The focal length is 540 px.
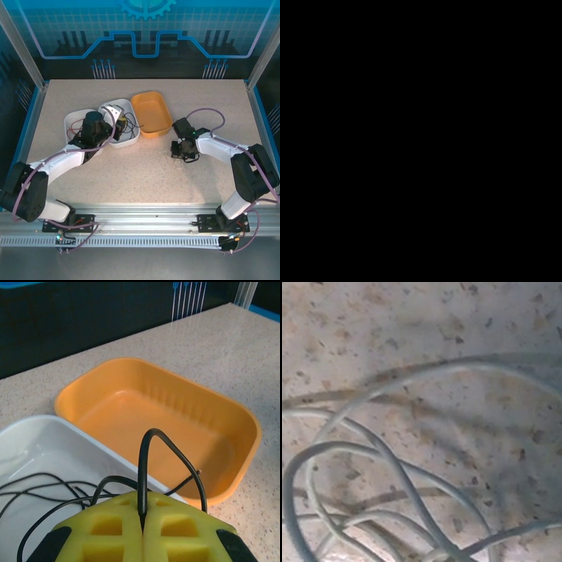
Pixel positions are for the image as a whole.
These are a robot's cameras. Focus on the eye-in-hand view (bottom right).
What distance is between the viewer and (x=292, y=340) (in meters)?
0.12

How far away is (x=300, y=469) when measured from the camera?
0.416ft

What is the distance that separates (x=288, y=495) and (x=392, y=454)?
2.9 cm

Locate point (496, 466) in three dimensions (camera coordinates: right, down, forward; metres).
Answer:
(0.016, 0.009, 0.112)

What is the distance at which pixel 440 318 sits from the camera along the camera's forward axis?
10.9 centimetres

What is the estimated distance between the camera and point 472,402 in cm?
11.1

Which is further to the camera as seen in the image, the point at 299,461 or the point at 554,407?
the point at 299,461

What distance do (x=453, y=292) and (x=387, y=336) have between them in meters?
0.02

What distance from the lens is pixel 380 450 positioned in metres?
0.12

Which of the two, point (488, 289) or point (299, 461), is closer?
point (488, 289)

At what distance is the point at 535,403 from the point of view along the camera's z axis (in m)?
0.11

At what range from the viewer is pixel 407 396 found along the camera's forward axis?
0.378 ft

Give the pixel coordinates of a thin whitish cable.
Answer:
(476, 363)

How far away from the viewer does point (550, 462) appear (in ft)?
0.35

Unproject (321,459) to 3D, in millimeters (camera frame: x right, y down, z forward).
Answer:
(-22, 9, 125)

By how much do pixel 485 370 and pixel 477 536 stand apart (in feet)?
0.12

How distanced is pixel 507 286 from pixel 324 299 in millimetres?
39
